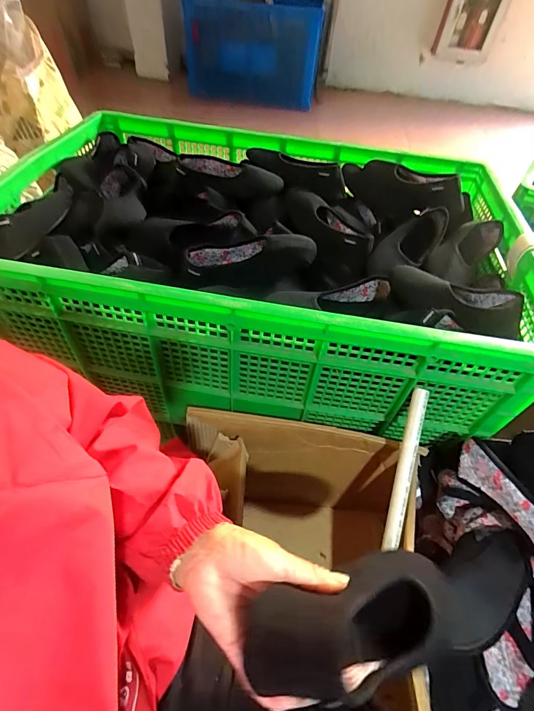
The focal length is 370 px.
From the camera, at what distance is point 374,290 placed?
667 mm

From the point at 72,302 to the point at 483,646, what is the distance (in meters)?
0.803

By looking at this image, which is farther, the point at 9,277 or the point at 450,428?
the point at 450,428

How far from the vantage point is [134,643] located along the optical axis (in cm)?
32.7

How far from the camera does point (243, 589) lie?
0.994 feet

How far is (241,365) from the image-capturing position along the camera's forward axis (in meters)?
0.636

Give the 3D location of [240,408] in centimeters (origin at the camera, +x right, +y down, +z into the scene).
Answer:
(-5.2, 10.4, 71.2)

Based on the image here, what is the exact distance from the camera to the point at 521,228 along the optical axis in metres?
0.707

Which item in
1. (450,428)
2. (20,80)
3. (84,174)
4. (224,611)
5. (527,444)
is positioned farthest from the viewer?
(20,80)

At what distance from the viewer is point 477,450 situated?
23.77 inches

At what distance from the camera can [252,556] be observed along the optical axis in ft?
0.993

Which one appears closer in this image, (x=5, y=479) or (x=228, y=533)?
(x=5, y=479)

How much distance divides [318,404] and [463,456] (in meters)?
0.258

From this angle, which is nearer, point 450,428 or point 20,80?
point 450,428

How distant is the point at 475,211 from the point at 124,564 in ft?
3.500

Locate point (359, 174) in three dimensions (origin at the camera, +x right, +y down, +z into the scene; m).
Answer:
(0.221, -0.433, 0.875)

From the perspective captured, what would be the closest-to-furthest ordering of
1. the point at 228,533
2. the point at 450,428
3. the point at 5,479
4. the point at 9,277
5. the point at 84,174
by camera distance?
1. the point at 5,479
2. the point at 228,533
3. the point at 9,277
4. the point at 450,428
5. the point at 84,174

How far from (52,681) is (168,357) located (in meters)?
0.472

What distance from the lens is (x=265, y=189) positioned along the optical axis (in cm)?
78.6

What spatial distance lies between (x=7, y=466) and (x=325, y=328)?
1.333 ft

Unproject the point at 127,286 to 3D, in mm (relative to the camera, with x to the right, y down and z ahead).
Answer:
(-202, -99, 527)

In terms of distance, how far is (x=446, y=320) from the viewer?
0.589 m

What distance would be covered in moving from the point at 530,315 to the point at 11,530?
0.772 metres
